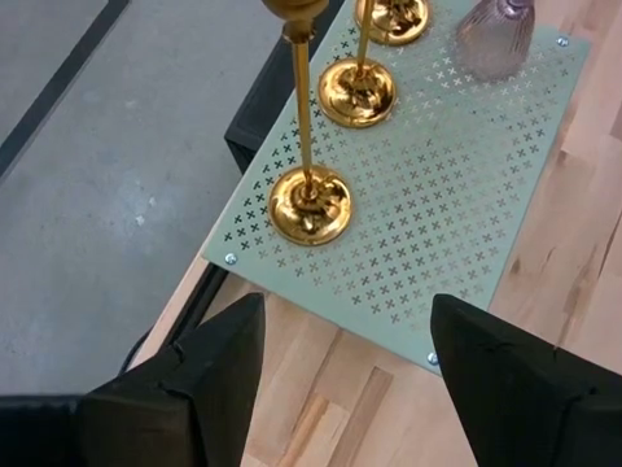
Q1. is pixel 474,139 nearer to camera compared to pixel 209,95
Reply YES or NO.
A1. YES

Q2. Of the two, pixel 482,335 and pixel 130,162, which is closest to the camera?
A2. pixel 482,335

Q3. Please determine how far apart pixel 130,162 and pixel 482,335 are. Use m.
A3. 1.494 meters

Q4. From where this photo was taken, how far away is pixel 456,148 (m)?
A4. 0.349 meters

Q5. Determine whether pixel 477,247 is positioned at a distance of less than 0.2 meters from the camera. Reply YES or NO.
A5. NO

